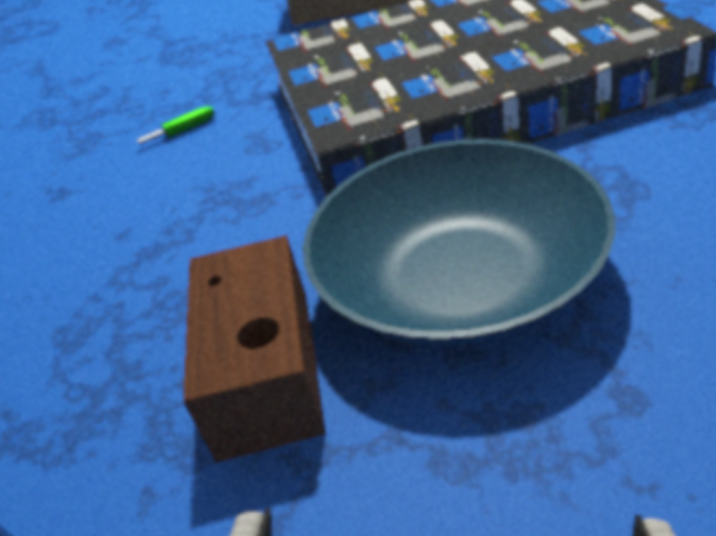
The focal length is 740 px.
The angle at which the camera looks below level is 40°.
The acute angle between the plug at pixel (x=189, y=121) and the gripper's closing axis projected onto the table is 35°.
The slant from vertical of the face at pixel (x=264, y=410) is 0°.
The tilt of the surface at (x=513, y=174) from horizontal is 50°.
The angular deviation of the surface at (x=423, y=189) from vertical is 45°.
